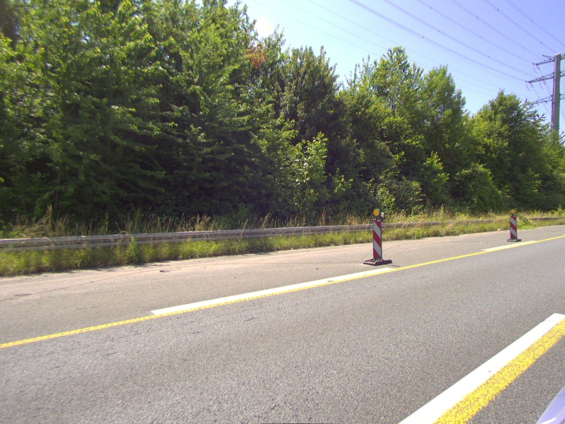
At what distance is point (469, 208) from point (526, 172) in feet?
68.9

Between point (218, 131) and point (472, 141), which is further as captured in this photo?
point (472, 141)

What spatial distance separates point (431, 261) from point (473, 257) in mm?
2030

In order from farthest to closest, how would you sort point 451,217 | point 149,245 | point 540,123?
point 540,123, point 451,217, point 149,245

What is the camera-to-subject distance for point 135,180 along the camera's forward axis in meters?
13.6

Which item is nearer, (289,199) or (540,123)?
(289,199)

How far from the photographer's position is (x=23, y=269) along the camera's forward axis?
854 centimetres

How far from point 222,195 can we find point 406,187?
1293 centimetres

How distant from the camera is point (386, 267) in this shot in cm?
886

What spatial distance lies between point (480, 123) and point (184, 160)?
31.9 meters

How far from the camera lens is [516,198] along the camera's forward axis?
131ft

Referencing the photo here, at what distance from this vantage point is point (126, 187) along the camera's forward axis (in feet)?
50.3

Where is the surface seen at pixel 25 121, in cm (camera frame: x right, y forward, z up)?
(-943, 1327, 322)

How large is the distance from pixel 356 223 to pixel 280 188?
4137mm

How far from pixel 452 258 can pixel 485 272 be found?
8.01 feet

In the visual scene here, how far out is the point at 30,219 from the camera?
12.6 metres

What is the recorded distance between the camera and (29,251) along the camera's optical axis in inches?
346

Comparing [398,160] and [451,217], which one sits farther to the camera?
[398,160]

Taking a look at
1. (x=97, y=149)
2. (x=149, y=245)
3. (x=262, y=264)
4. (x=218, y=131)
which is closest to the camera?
(x=262, y=264)

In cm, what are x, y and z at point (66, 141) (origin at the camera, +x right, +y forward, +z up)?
(-716, 1196, 227)

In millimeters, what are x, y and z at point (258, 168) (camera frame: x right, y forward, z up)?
(-1142, 16794, 1997)

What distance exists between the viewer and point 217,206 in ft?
58.6

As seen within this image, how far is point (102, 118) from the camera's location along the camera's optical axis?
12371 millimetres
